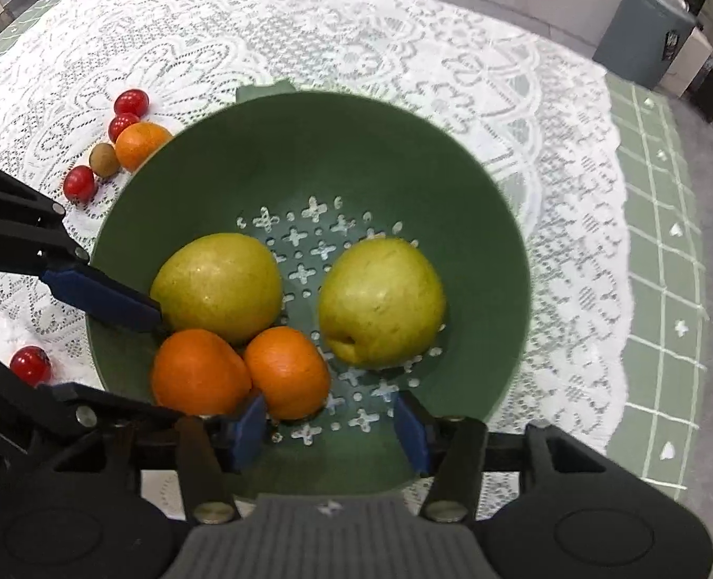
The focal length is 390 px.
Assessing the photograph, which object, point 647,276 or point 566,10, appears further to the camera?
point 566,10

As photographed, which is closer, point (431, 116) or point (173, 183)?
point (173, 183)

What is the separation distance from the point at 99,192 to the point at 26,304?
109mm

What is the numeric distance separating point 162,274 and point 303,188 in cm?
10.6

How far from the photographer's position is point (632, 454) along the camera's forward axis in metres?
0.208

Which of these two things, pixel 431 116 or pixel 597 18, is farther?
pixel 597 18

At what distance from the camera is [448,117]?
0.302m

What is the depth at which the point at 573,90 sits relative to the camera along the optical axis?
0.336 metres

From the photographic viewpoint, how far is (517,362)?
14.5 centimetres

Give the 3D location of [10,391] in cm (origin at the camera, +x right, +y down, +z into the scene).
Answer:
(-8.8, 2.5, 6.9)

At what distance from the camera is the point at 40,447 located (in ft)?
0.227

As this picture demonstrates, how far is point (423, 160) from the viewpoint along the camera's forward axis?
0.658 feet

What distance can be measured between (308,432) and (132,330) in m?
0.109

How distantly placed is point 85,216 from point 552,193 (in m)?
0.369

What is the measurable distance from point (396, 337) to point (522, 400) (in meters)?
0.105

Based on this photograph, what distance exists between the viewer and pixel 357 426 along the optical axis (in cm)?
20.9

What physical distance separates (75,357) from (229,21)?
0.379 m

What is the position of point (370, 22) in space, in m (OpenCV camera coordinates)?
(0.020, -0.285, 0.353)

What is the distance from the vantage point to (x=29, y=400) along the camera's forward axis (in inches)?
2.90

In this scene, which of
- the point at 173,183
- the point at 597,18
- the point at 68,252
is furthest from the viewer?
the point at 597,18

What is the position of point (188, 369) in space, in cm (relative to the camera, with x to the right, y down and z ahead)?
(-6.8, 3.2, 14.9)

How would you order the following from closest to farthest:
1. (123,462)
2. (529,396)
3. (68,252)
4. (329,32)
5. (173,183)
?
(123,462), (68,252), (173,183), (529,396), (329,32)

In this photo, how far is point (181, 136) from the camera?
0.181 metres
